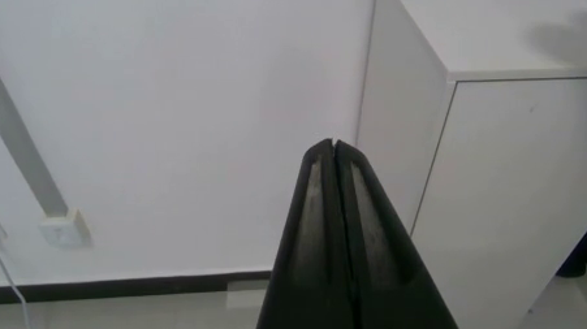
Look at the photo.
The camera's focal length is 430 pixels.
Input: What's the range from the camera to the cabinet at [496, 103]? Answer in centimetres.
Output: 39.9
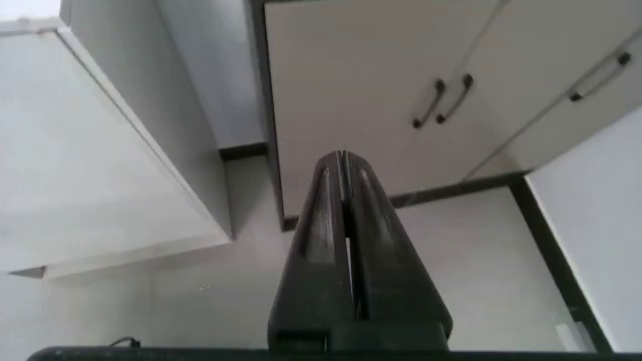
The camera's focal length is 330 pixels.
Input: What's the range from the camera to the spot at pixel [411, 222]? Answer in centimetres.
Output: 126.2
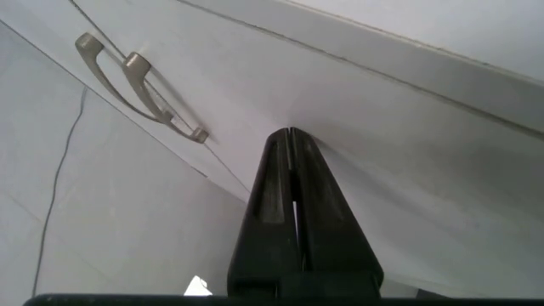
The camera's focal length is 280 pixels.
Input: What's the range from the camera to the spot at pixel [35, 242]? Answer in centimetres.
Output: 101.9
